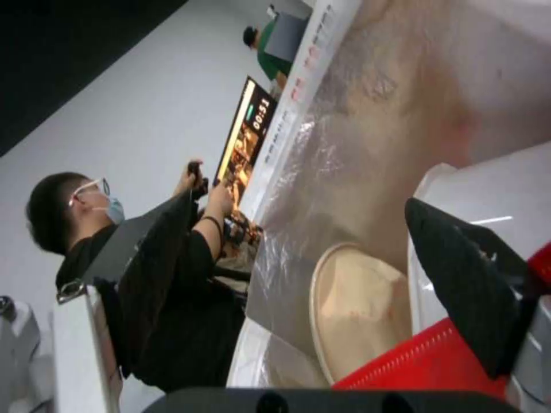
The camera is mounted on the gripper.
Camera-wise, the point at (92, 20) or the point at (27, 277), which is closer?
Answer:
the point at (27, 277)
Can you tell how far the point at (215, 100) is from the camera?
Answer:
approx. 3.73 meters
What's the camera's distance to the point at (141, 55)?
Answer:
approx. 3.70 meters
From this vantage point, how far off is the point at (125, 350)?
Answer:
approx. 0.08 meters
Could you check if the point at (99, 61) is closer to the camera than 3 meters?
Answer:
no
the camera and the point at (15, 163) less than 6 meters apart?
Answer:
yes
